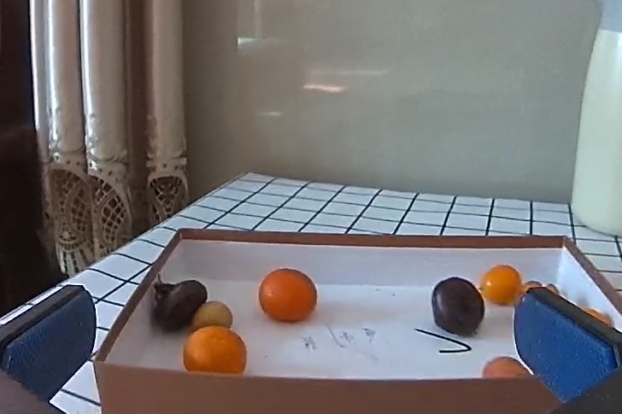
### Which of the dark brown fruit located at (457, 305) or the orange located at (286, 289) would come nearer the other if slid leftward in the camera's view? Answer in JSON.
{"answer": "the dark brown fruit"}

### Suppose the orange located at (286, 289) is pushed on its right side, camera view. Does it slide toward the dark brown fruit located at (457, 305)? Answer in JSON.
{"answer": "no"}

